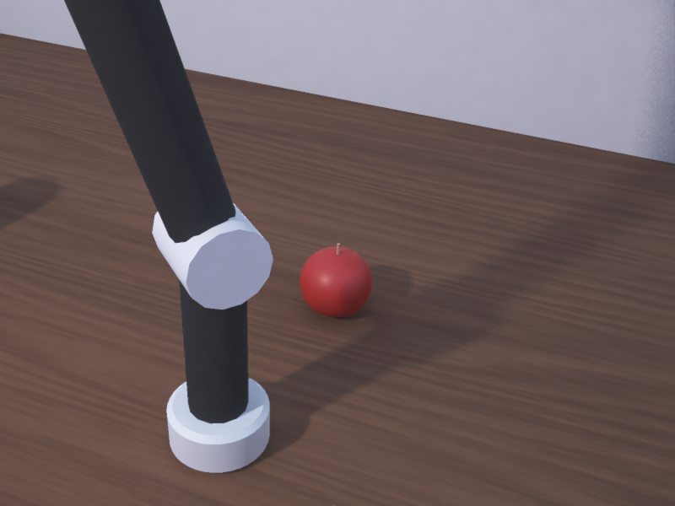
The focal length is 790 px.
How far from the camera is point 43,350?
0.627 meters

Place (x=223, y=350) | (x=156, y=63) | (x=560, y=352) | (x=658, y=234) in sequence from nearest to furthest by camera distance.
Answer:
1. (x=156, y=63)
2. (x=223, y=350)
3. (x=560, y=352)
4. (x=658, y=234)

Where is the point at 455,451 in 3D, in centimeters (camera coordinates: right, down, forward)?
(8.4, 14.1, 56.0)

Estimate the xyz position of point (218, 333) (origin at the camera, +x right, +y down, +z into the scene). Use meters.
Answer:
(-0.072, 0.049, 0.482)

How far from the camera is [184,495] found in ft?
1.693

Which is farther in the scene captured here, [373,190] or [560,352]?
[373,190]

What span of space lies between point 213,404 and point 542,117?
0.657m

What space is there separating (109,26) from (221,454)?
0.288 metres

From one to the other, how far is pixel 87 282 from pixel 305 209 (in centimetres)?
24.0

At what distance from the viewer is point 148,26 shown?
1.198 ft

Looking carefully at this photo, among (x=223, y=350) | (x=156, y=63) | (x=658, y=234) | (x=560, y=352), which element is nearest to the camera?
(x=156, y=63)

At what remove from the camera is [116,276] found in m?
0.716

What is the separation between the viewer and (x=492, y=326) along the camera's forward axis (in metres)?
0.682

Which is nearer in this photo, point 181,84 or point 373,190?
point 181,84

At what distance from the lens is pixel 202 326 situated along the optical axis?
1.570 feet

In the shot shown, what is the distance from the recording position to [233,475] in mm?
532

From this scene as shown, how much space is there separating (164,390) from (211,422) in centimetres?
8.9

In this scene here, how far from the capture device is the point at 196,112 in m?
0.407

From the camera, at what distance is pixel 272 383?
0.609 m

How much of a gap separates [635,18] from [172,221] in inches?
27.14

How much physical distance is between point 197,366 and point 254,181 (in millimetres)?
410

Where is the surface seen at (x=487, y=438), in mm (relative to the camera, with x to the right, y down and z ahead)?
(109, 135, 572)

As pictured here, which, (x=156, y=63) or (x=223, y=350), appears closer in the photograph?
(x=156, y=63)
